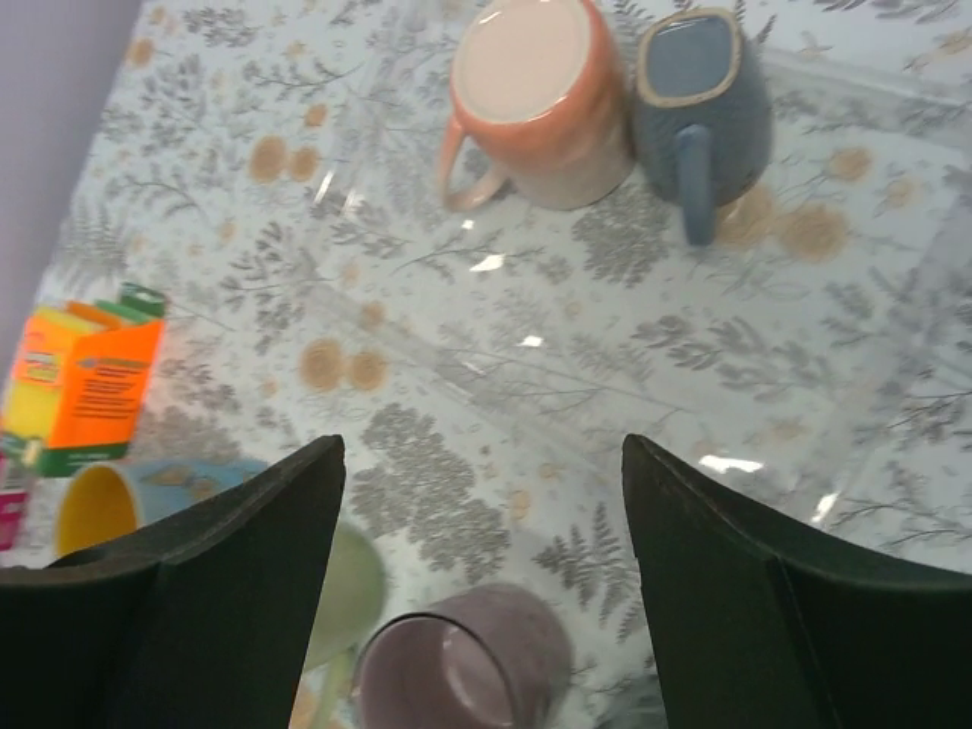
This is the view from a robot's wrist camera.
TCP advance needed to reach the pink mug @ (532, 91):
7.8 in
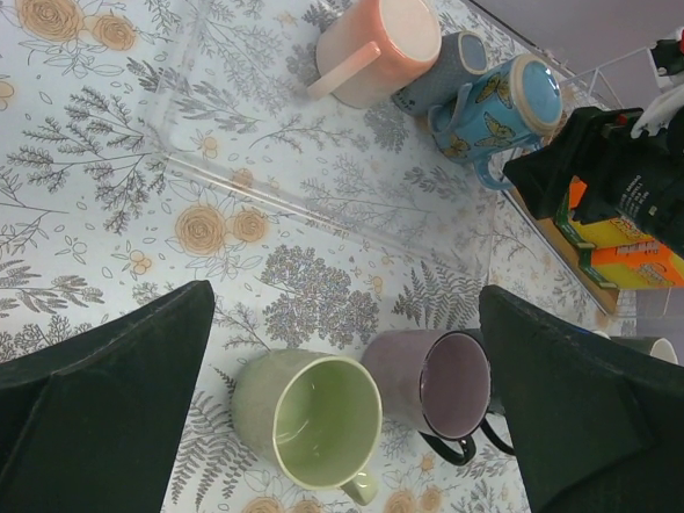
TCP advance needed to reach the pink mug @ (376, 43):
11.0 in
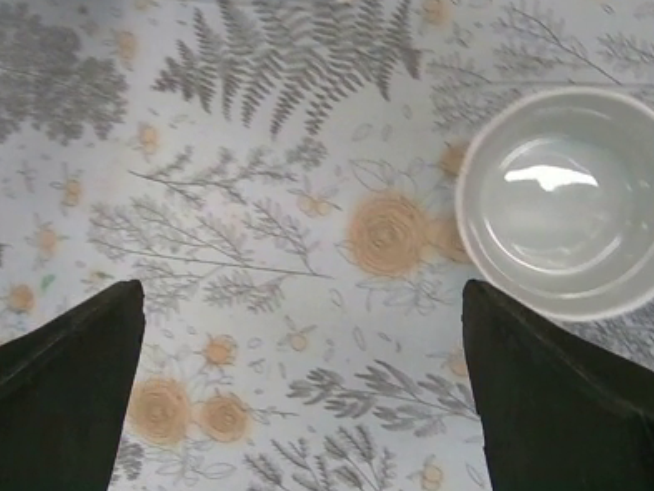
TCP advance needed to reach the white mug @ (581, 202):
5.1 in
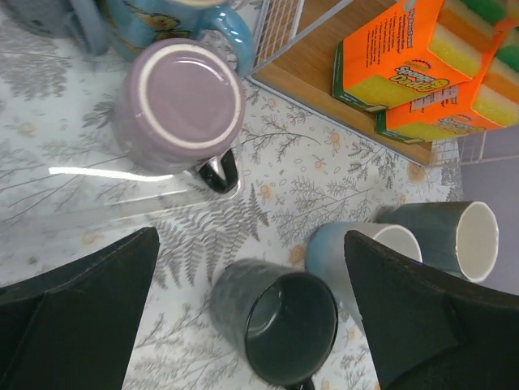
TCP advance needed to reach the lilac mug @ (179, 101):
4.0 in
